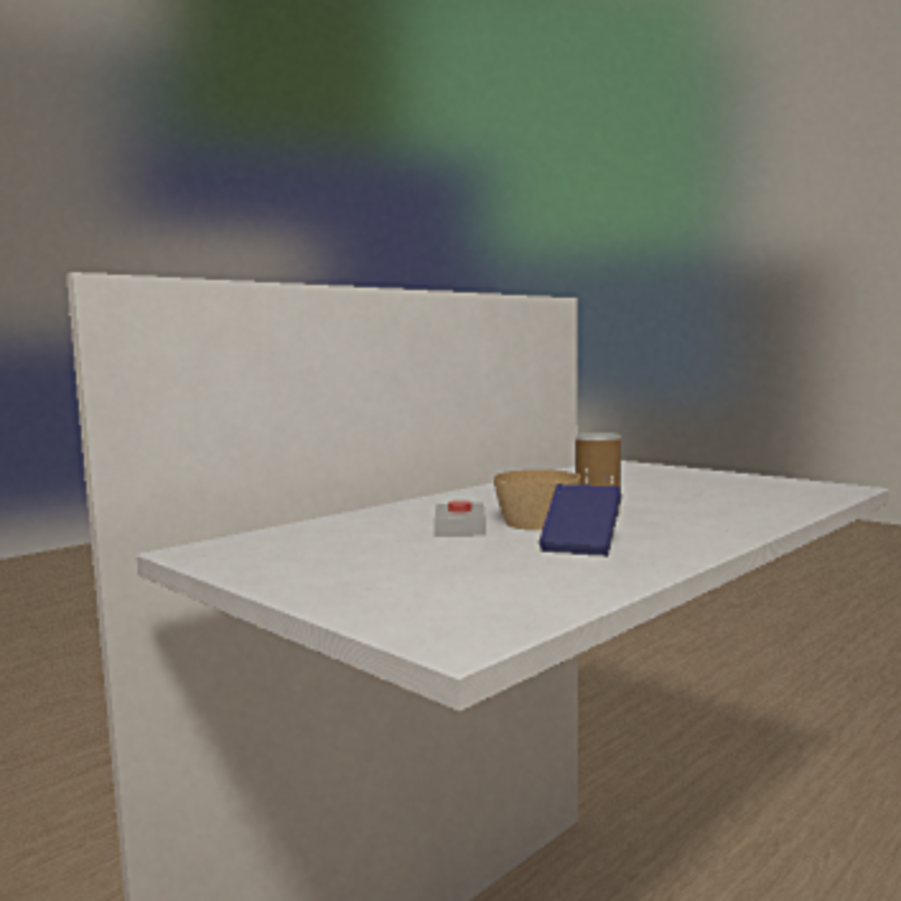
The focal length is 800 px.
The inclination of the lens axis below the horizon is 8 degrees.
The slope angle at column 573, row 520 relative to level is 35 degrees.
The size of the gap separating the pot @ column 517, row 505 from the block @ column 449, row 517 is 2 cm.
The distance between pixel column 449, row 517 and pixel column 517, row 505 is 10 cm.
